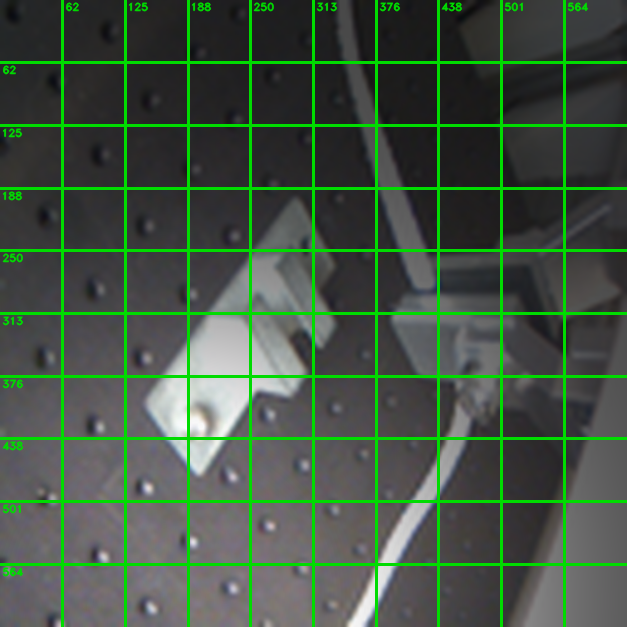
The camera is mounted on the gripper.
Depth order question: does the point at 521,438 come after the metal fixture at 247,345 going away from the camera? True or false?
true

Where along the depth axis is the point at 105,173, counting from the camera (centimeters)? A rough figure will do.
17 centimetres

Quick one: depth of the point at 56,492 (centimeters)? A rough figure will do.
15 centimetres

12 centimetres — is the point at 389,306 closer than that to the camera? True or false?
false

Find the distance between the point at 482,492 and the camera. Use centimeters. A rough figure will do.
30 centimetres

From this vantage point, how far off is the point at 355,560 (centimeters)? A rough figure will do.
23 centimetres

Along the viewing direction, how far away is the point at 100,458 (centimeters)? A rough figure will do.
16 centimetres

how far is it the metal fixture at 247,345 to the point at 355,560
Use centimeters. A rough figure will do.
11 centimetres

